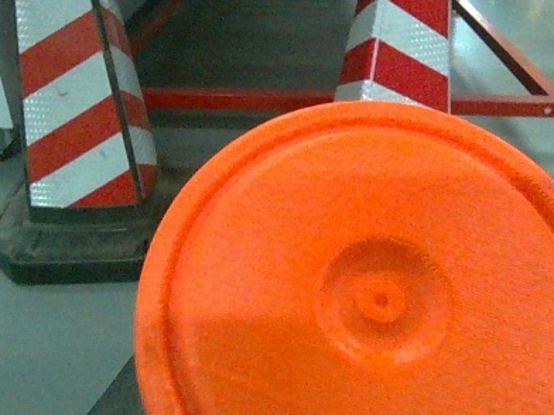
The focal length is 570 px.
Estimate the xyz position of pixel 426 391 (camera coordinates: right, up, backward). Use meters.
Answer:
(0.017, -0.021, -0.063)

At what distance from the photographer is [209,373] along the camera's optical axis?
0.209 feet

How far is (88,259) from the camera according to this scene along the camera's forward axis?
0.947 m

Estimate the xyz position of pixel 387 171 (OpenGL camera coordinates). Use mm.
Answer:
(12, 4, -63)

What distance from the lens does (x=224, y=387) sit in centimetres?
6.3

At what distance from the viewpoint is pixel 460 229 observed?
63mm

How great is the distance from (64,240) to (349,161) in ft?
3.219

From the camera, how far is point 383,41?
0.900 m

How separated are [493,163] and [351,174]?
0.017m

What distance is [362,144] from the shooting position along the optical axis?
0.211 feet

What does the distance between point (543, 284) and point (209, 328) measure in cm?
3.8

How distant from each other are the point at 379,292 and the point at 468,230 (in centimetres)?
1.2

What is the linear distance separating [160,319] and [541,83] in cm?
154.0

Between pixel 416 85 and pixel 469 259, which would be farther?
pixel 416 85

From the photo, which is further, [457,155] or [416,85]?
[416,85]

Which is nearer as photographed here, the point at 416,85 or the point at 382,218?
the point at 382,218

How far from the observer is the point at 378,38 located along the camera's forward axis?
899 millimetres

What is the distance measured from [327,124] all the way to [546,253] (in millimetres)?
29

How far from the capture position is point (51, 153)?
931 millimetres

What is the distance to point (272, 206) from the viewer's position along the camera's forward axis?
0.064 m

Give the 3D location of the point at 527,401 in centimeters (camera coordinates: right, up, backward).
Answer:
(2.7, -2.1, -6.2)
